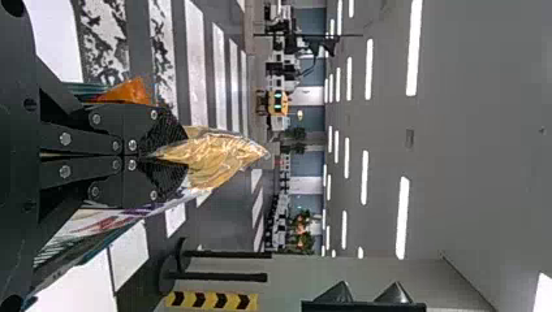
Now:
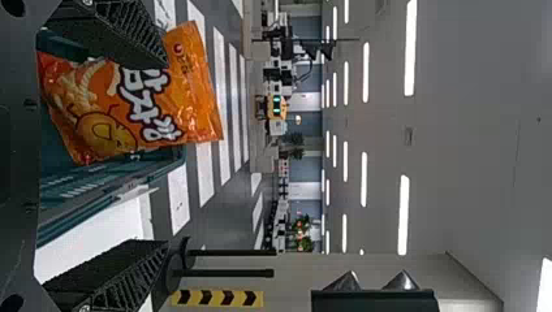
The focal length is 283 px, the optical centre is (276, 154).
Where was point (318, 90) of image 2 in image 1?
[321, 84]
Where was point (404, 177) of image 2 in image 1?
[404, 179]
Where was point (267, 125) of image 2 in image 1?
[269, 120]
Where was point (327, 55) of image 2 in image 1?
[330, 51]
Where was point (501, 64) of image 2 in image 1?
[506, 70]
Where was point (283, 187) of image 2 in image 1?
[284, 182]
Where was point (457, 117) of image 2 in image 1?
[459, 122]
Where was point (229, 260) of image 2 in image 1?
[225, 261]
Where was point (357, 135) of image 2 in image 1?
[359, 133]
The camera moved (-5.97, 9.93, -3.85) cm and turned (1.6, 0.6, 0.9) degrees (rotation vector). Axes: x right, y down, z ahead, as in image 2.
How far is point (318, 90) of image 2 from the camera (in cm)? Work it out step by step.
Same point in image 1: (321, 84)
Lens distortion: small
With the camera's turn undone = (321, 84) rotated by (-1.6, -0.6, -0.9) degrees = (317, 92)
Disparity in y = 92 − 90 = 2 px, too small to triangulate
Depth ≈ 1268.2 cm
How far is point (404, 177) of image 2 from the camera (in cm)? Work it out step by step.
Same point in image 1: (404, 179)
Lens distortion: small
With the camera's turn undone = (404, 179) rotated by (-1.6, -0.6, -0.9) degrees = (401, 185)
Disparity in y = 185 − 177 = 8 px, too small to triangulate
Depth ≈ 406.5 cm
